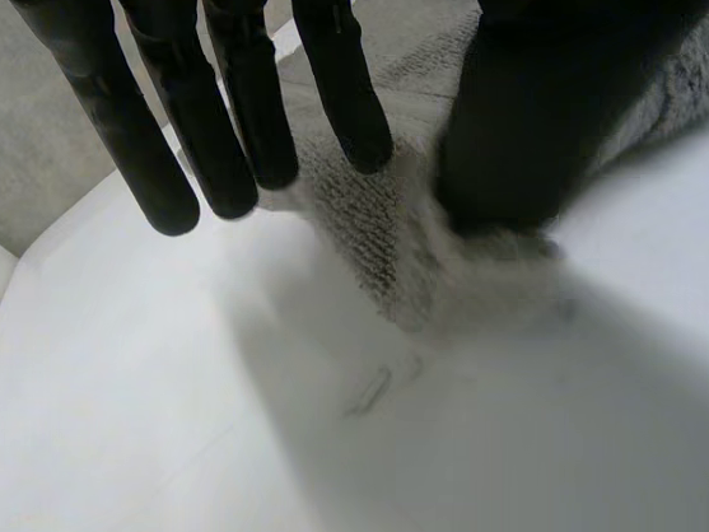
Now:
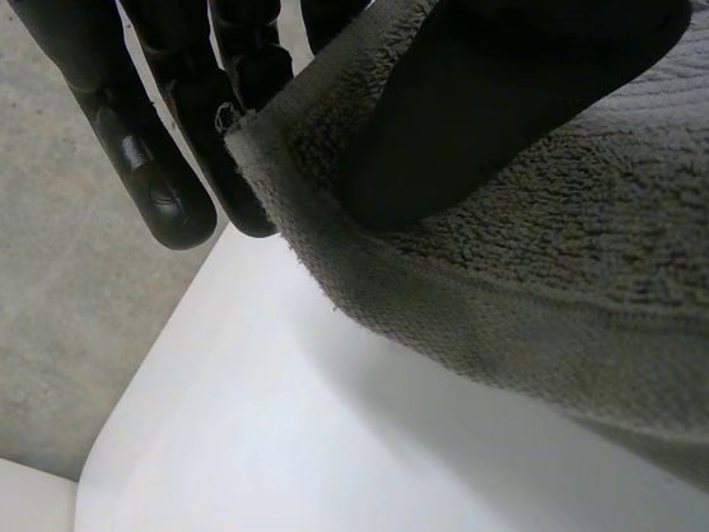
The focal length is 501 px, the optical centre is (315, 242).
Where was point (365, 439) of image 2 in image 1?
[209, 213]
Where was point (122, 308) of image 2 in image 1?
[91, 137]
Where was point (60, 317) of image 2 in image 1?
[39, 127]
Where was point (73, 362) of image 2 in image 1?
[40, 166]
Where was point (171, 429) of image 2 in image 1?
[101, 222]
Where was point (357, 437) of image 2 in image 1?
[206, 212]
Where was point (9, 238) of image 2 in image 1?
[16, 49]
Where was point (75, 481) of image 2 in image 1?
[17, 257]
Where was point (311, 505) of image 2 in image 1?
[168, 244]
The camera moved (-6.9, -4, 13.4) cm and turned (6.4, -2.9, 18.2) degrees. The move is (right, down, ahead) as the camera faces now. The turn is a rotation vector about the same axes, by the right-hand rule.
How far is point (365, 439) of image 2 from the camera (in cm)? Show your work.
Match in image 1: (209, 213)
Lens distortion: small
Without the rotation = (209, 213) rotated by (-6.4, 2.9, -18.2) degrees = (240, 299)
Shift in y = 299 - 439 = -140 px
Pixels from centre = 299 - 242 = 57 px
Depth = (focal length * move down - pixels from centre * move ahead) / shift = (501 * (-4) - 57 * 13.4) / (-140) = (-2004 - 763.8) / (-140) = -2767.8 / (-140) = 19.8 cm
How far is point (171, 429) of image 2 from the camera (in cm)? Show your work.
Match in image 1: (101, 222)
Lens distortion: small
Without the rotation = (101, 222) rotated by (-6.4, 2.9, -18.2) degrees = (141, 340)
Shift in y = 340 - 429 = -89 px
Pixels from centre = 340 - 242 = 98 px
Depth = (focal length * move down - pixels from centre * move ahead) / shift = (501 * (-4) - 98 * 13.4) / (-89) = (-2004 - 1313.2) / (-89) = -3317.2 / (-89) = 37.3 cm
